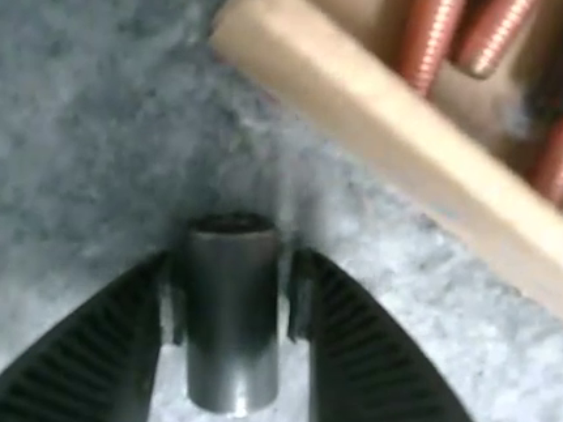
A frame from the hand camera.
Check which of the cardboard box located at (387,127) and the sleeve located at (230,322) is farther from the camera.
The sleeve.

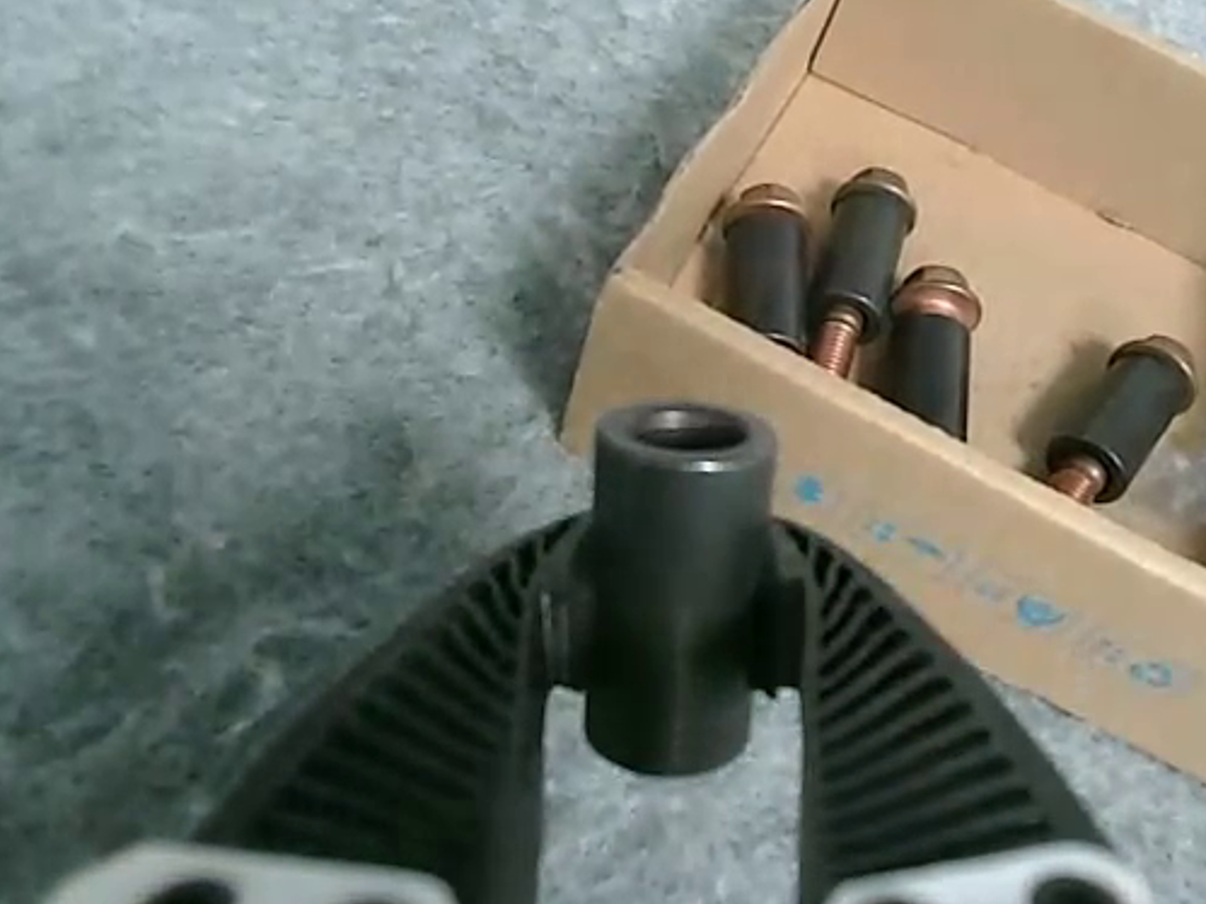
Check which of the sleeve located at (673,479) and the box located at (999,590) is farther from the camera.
The box.

